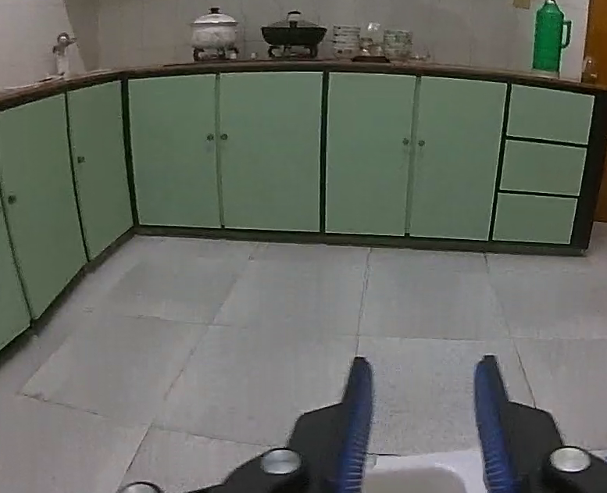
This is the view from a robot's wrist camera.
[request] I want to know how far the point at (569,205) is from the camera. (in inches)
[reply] roughly 71.5 in
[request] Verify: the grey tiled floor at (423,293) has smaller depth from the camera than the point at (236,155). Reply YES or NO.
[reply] YES
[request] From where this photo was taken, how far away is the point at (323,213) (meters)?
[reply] roughly 2.066 m
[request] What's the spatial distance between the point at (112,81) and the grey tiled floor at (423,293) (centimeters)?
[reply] roughly 158.8 cm
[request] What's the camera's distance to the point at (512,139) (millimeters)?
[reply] roughly 1765 mm
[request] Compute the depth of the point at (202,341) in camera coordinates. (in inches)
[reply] roughly 57.7 in
